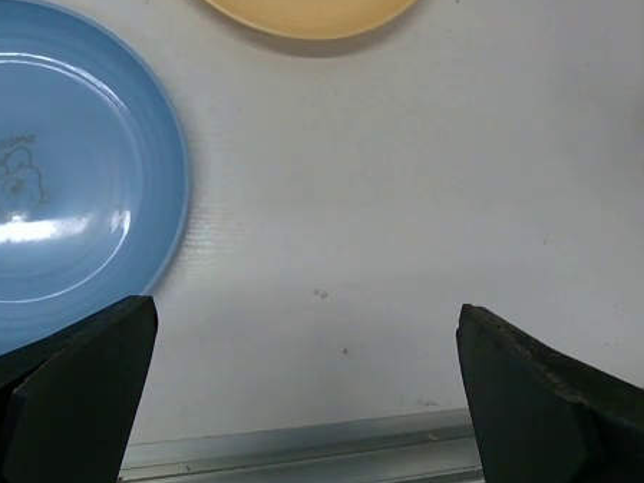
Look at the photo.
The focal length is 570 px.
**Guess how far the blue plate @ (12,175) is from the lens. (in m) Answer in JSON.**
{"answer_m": 0.319}

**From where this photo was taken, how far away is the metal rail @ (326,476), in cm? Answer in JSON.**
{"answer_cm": 35.5}

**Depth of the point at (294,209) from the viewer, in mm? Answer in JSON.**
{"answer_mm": 357}

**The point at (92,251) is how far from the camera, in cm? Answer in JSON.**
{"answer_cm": 32.5}

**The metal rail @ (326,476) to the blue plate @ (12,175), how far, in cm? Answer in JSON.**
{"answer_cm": 26.1}

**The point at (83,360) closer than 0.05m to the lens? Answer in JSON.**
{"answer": false}

